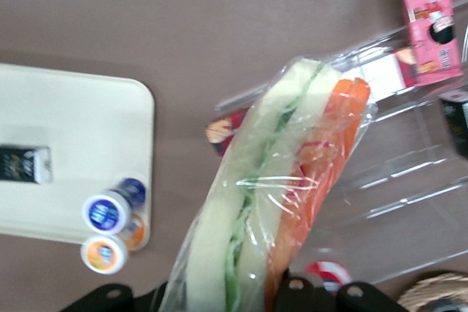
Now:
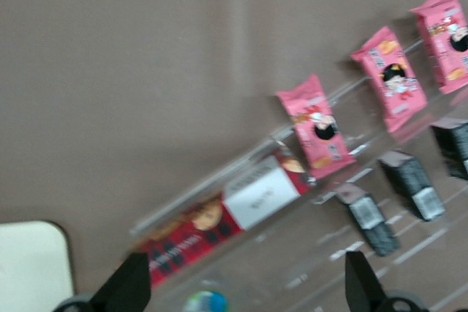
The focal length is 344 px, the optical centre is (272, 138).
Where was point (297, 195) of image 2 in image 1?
[403, 88]
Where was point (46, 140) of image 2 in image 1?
[151, 1]
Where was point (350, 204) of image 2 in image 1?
[463, 102]
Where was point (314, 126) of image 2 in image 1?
[431, 26]
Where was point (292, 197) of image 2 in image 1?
[397, 89]
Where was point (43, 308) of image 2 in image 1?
[123, 163]
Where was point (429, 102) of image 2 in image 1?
out of view
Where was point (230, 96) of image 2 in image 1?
out of view
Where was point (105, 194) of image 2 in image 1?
[197, 66]
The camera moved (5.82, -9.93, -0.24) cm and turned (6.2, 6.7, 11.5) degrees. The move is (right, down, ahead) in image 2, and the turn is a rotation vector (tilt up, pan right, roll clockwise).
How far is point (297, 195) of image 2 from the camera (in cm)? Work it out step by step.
Same point in image 1: (403, 88)
Lens distortion: small
Corrected for the turn = (403, 88) rotated by (-6.2, -6.7, -11.5) degrees = (349, 106)
Shift in y = 106 - 195 = -89 px
Pixels from centre = 106 - 138 = -32 px
Depth = (focal length × move down - pixels from centre × move ahead) / shift = (344 × (-9.93) - (-32) × (-0.24)) / (-89) = (-3415.92 - 7.68) / (-89) = -3423.6 / (-89) = 38.5 cm
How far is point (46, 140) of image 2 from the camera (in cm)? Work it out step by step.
Same point in image 1: (151, 1)
Lens distortion: small
Corrected for the turn = (151, 1) rotated by (-6.2, -6.7, -11.5) degrees = (87, 67)
Shift in y = 67 - 140 = -73 px
Pixels from centre = 67 - 138 = -71 px
Depth = (focal length × move down - pixels from centre × move ahead) / shift = (344 × (-9.93) - (-71) × (-0.24)) / (-73) = (-3415.92 - 17.04) / (-73) = -3432.96 / (-73) = 47.0 cm
